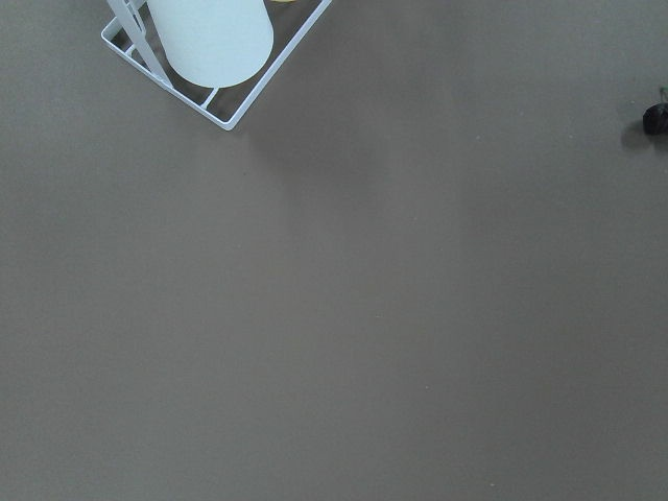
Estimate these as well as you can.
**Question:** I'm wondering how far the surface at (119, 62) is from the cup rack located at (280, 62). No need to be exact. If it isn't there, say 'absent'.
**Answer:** 14 centimetres

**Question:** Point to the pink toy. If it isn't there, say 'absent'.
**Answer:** absent

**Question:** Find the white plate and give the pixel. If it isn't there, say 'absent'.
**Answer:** absent

